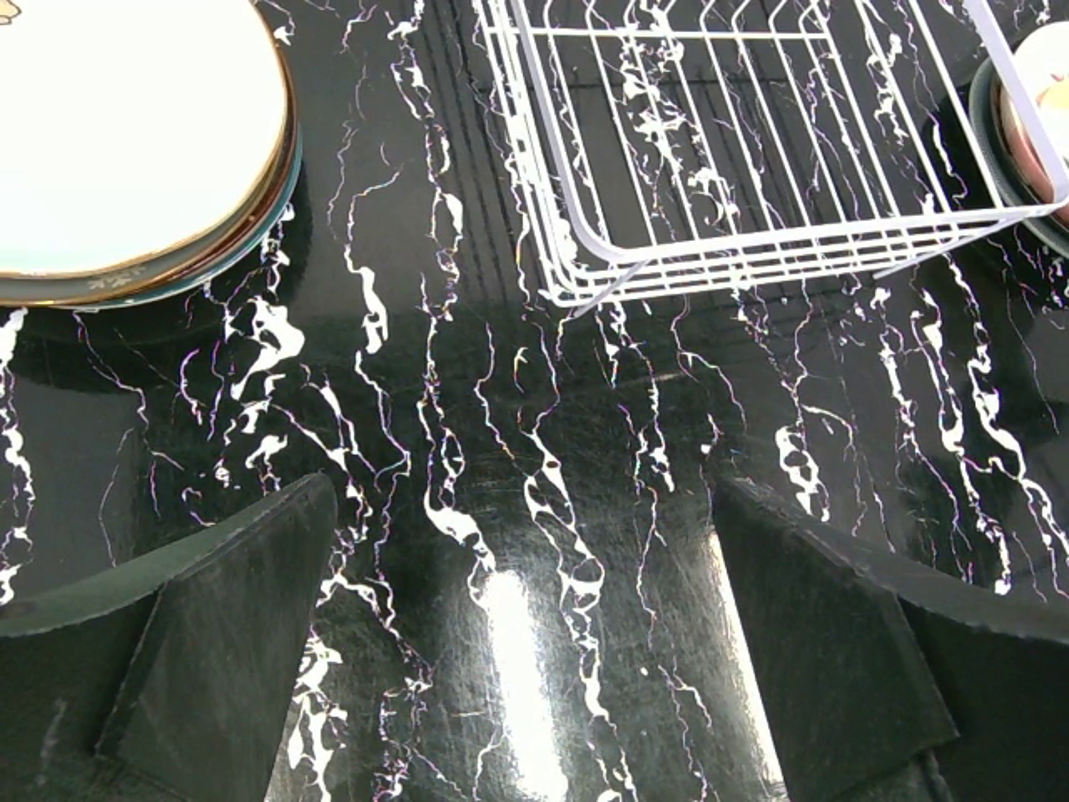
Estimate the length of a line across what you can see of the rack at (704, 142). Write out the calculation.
Physical size ≈ 31.0 cm
Edges: (510, 156), (1027, 95)
Size in the image = √((1027 - 510)² + (156 - 95)²) = 521 px
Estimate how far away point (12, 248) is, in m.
0.266
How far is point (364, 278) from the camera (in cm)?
37.2
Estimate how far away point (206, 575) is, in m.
0.089
